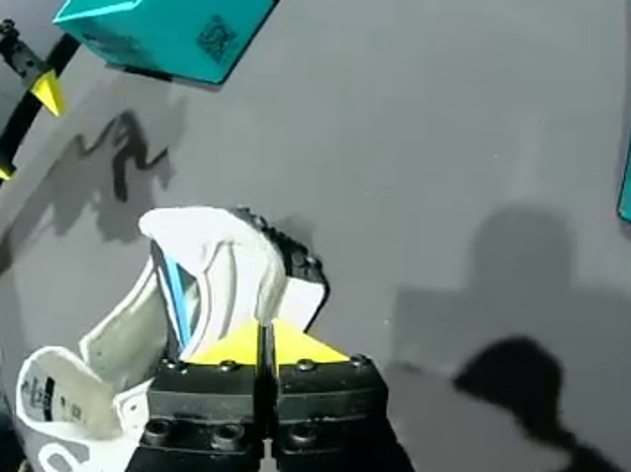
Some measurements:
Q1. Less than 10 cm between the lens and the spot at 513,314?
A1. no

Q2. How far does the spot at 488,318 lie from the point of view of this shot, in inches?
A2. 8.6 in

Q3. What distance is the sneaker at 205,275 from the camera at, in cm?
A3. 19.7 cm

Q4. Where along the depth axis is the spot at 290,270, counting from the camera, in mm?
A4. 251 mm

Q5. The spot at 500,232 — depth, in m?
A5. 0.228 m

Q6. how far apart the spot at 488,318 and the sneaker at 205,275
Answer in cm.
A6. 17.0 cm

